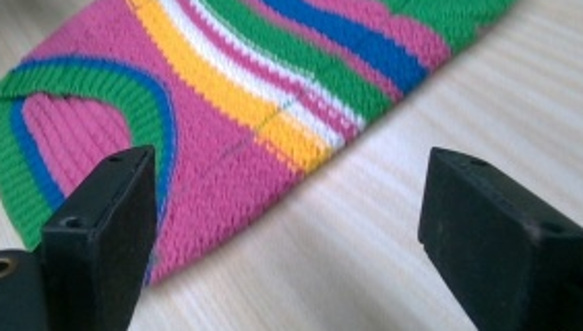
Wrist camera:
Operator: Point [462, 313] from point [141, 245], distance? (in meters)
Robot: Somewhere around 0.105 metres.
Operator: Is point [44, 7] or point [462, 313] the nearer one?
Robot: Pretty sure it's point [462, 313].
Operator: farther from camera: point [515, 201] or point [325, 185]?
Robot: I think point [325, 185].
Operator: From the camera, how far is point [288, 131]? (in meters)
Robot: 0.176 metres.
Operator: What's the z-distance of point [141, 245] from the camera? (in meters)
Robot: It's 0.085 metres away.
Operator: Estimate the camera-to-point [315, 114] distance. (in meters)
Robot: The depth is 0.177 metres.
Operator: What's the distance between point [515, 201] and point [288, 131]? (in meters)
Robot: 0.107 metres or so.
